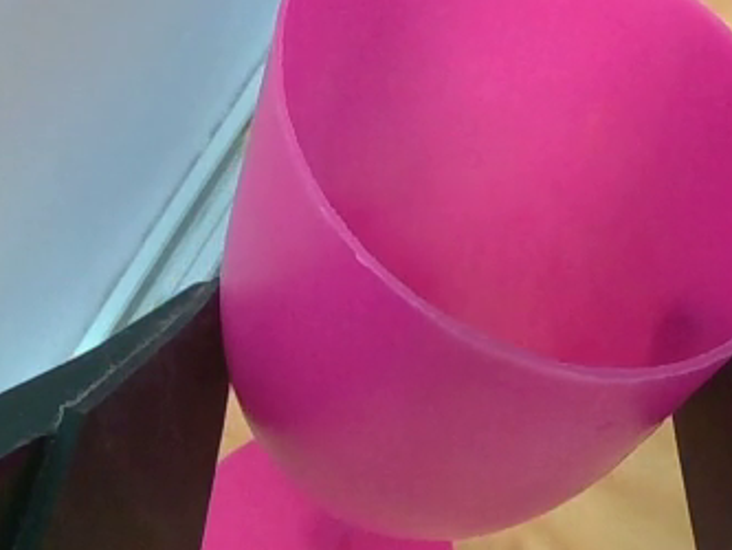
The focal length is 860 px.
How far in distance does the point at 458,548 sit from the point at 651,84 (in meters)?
0.193

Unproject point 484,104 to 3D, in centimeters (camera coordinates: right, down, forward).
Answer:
(2.1, -3.0, 15.0)

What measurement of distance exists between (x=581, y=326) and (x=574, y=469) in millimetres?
56

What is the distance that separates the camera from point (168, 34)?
0.339 metres

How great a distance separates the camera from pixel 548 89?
5.75 inches

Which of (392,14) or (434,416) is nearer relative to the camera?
(434,416)

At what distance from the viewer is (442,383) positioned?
0.304 feet

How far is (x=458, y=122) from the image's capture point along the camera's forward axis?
0.503 feet

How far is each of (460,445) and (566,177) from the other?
0.069 metres

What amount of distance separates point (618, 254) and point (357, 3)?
0.206ft

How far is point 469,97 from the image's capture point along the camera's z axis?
0.492 feet

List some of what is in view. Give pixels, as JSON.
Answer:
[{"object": "pink wine glass", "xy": [511, 232]}]

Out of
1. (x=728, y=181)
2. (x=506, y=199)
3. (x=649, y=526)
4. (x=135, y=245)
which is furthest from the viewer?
(x=135, y=245)

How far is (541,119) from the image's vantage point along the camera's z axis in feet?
0.492

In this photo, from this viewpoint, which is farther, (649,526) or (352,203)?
(352,203)

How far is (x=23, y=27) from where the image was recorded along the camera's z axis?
0.273 m

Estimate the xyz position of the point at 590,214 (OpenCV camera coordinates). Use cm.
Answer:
(4.1, -1.1, 15.3)

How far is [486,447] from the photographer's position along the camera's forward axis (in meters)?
0.101
